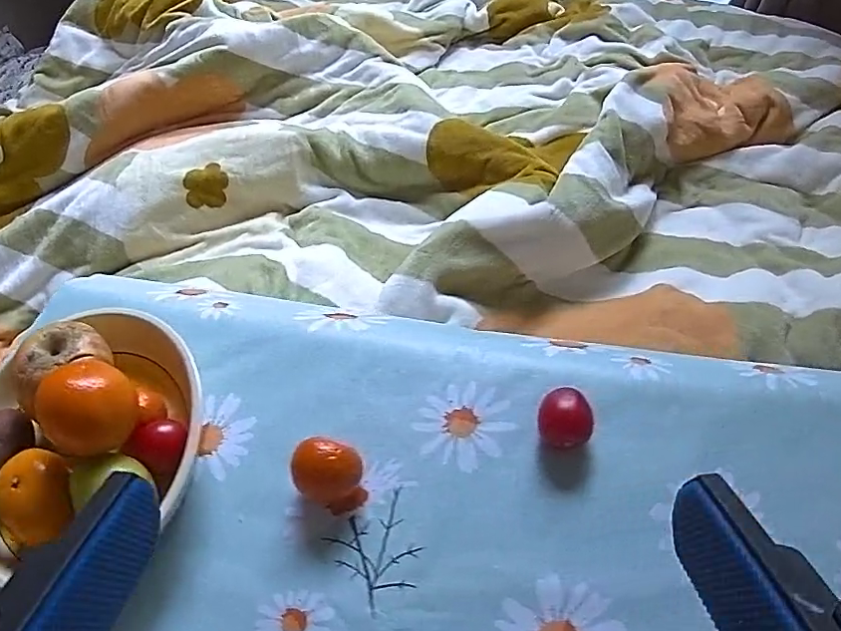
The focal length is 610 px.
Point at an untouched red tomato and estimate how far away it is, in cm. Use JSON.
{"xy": [561, 417], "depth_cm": 30.8}
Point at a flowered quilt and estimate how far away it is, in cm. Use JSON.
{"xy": [439, 138], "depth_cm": 72.9}
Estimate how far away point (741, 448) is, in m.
0.298
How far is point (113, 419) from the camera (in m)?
0.289
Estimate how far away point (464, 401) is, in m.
0.347
